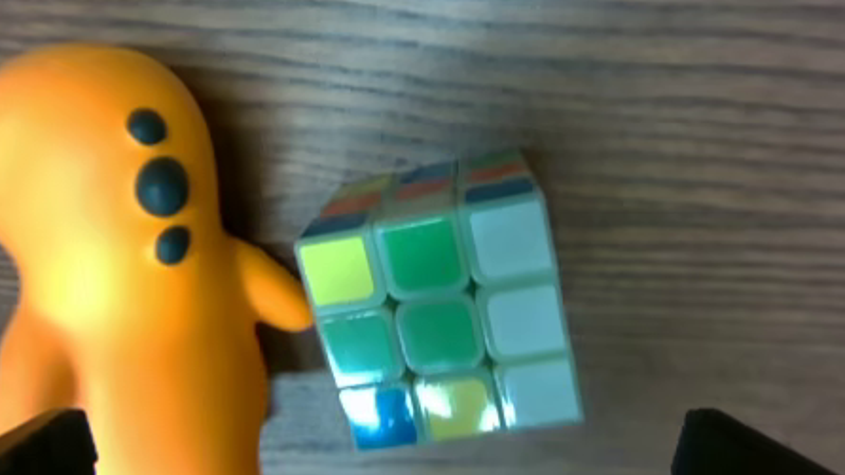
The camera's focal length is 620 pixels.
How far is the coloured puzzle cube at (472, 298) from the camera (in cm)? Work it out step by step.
True span ≈ 5.4 cm
Endpoints: (319, 326), (557, 283)
Span in pixels = √((557 − 319)² + (326 − 283)²) = 242 px
Depth = focal length × true span / span in pixels = 620 × 5.4 / 242 = 13.8 cm
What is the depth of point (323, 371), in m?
0.209
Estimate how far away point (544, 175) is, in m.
0.180
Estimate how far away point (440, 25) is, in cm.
17.3
